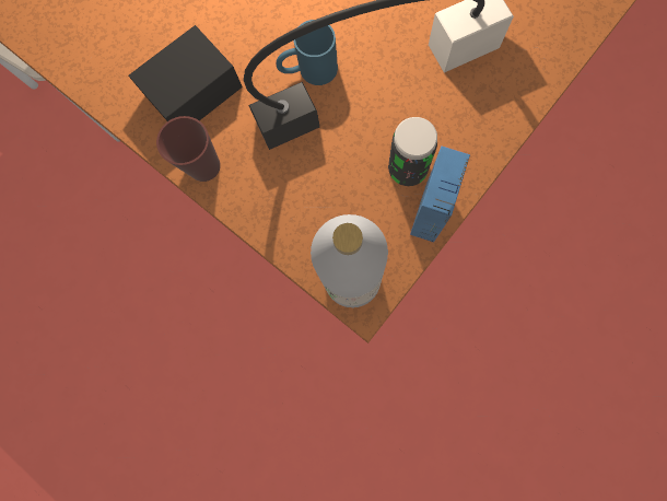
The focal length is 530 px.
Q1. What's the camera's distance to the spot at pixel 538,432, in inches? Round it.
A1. 64 in

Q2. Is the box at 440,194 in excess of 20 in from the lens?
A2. yes

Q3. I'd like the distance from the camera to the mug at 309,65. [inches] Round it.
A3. 33 in

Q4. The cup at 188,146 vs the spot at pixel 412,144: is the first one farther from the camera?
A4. yes

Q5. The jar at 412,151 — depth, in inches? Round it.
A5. 29 in

